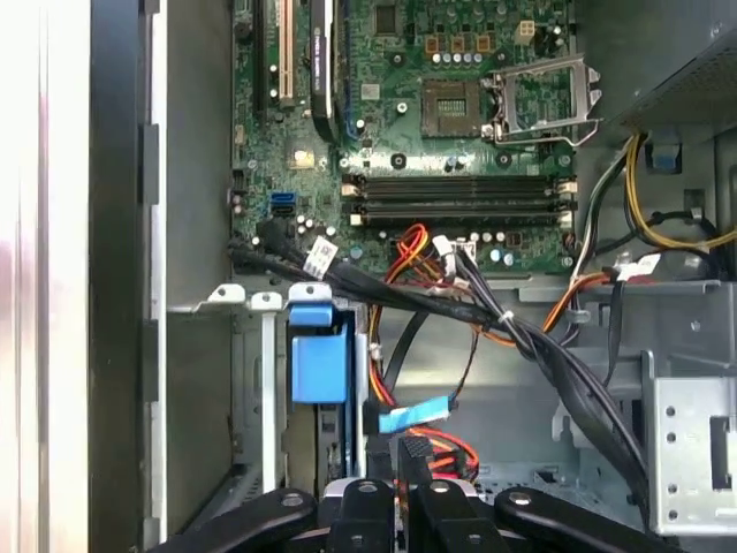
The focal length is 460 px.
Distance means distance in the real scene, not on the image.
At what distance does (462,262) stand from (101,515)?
221 millimetres

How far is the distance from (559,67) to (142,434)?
327 millimetres

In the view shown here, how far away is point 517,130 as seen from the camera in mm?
317

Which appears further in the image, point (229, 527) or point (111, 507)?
point (111, 507)

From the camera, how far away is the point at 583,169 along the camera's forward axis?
333 millimetres

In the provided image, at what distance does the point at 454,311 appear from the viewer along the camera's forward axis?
0.897 ft

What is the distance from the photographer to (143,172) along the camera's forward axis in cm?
17.4

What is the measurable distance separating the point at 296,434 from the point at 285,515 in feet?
0.29

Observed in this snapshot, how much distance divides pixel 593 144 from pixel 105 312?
324mm

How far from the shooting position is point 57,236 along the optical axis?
0.35 m

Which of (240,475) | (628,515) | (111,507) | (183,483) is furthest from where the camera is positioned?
(240,475)

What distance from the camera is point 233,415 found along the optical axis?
1.104ft

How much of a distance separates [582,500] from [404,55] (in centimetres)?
32.8

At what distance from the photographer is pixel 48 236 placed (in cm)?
35.2

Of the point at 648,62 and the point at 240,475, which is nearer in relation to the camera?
the point at 648,62

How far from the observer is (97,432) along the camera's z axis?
0.554ft

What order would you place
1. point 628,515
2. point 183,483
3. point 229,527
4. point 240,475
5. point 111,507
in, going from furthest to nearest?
point 240,475 > point 628,515 > point 183,483 > point 111,507 > point 229,527

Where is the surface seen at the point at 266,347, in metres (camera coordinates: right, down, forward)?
(-0.041, 0.027, 0.188)

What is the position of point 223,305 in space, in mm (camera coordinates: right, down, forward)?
(-60, 10, 195)

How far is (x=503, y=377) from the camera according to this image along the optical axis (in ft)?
1.11

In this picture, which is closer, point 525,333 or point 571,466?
point 525,333

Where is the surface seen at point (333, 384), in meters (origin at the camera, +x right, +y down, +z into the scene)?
(-0.013, 0.041, 0.185)

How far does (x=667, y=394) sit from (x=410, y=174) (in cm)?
21.1
